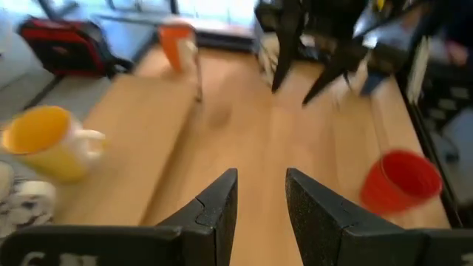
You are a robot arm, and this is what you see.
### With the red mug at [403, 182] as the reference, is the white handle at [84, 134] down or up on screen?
up

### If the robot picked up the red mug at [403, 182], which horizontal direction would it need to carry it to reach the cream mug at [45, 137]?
left

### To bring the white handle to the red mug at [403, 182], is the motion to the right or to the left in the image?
right

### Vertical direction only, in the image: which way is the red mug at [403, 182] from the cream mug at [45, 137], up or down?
down

